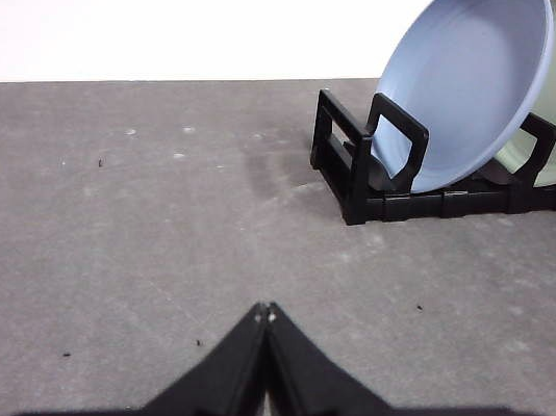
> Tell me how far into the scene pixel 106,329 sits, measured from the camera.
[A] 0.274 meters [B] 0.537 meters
[A]
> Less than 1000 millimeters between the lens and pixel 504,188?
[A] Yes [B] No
[A]
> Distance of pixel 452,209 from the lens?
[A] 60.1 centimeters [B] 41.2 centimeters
[B]
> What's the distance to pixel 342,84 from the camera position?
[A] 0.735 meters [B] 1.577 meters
[A]
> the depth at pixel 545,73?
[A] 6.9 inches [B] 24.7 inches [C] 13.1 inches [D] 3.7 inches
[C]
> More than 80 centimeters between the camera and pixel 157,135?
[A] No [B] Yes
[A]
